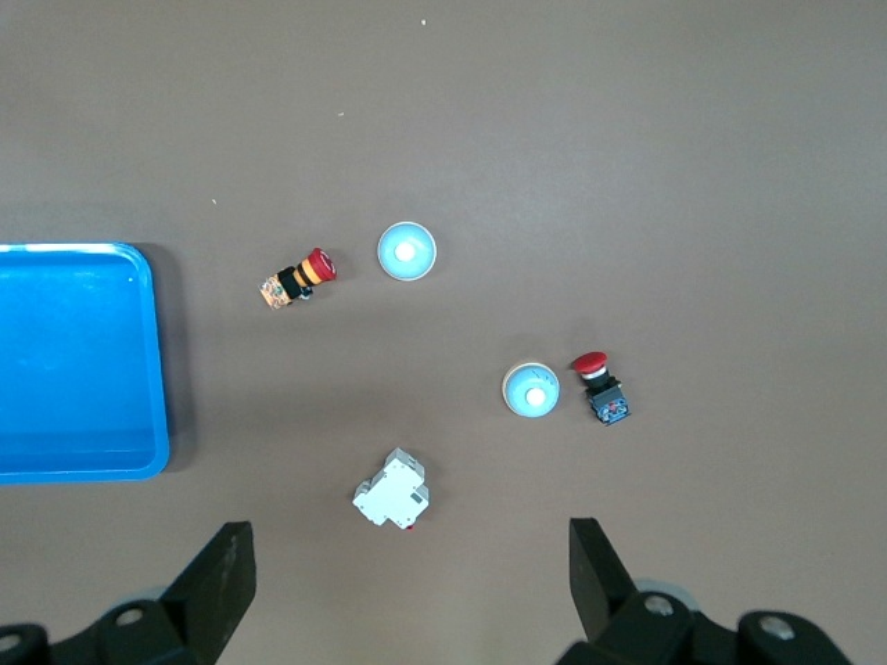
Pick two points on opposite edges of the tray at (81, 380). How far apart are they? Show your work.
Real size ~ 26.0 cm
Edge pixels: (84, 244), (84, 481)
Size in the image = 481 - 244 = 237 px
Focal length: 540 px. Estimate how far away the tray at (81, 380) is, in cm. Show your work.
Distance from the camera = focal length * real size / size in the image = 540 * 26.0 / 237 = 59.2 cm
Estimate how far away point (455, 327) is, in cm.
60.9
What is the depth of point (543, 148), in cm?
58.1
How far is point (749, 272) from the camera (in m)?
0.606
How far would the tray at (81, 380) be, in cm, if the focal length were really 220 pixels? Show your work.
Distance from the camera = focal length * real size / size in the image = 220 * 26.0 / 237 = 24.1 cm
